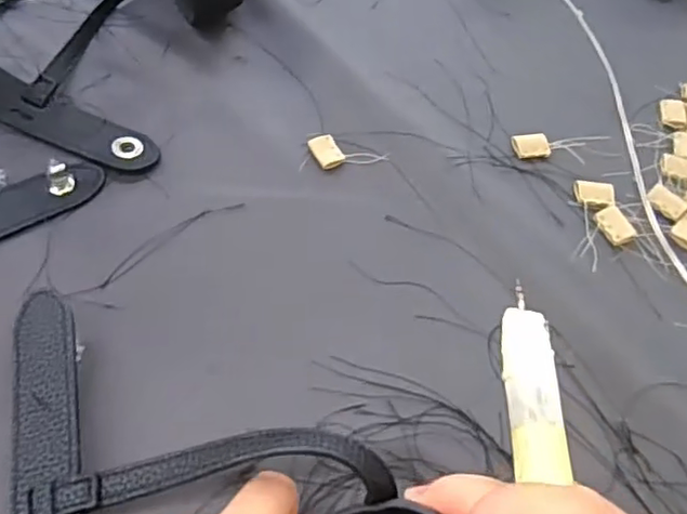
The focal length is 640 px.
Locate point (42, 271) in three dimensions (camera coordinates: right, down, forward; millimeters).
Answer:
(-145, 5, 309)

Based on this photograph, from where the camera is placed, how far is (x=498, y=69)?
15.91 inches

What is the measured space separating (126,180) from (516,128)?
0.745 ft

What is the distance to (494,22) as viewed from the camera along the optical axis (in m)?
0.422

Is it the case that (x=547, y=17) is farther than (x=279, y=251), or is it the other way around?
(x=547, y=17)

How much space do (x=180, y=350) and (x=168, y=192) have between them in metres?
0.084

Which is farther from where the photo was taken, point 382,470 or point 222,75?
point 222,75

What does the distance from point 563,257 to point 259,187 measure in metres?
0.161

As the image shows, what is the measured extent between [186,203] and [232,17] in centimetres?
14.6

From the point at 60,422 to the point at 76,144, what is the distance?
0.154m

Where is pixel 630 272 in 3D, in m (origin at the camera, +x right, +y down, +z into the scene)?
(0.146, 0.005, 0.340)

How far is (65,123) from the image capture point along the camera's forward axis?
1.145ft

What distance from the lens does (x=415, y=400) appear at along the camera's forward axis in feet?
0.979

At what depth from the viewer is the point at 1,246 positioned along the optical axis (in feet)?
1.029

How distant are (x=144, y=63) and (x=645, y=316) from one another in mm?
311

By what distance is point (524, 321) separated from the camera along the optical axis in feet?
0.780

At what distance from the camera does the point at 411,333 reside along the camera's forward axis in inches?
12.39

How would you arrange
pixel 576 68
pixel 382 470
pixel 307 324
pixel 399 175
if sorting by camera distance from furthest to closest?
pixel 576 68
pixel 399 175
pixel 307 324
pixel 382 470

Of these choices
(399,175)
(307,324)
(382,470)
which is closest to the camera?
(382,470)

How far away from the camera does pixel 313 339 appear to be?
30.9 centimetres

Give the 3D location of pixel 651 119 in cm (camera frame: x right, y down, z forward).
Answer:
(19.0, -8.7, 39.3)

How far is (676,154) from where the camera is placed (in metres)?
0.379
